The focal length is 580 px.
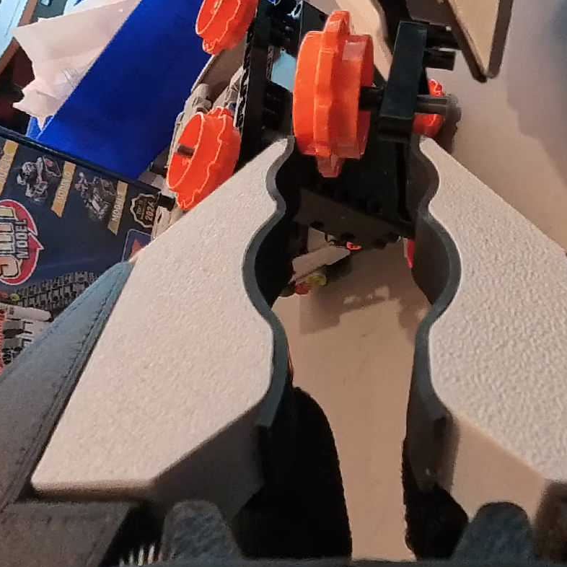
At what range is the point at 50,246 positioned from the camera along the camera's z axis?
1.464 feet

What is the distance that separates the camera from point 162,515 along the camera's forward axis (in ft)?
0.23

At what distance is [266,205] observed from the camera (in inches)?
4.24

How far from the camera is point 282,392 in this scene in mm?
76

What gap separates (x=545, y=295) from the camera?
0.276ft

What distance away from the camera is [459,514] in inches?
9.02

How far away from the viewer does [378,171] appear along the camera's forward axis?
24.9 centimetres

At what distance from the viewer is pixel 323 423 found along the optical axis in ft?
0.98
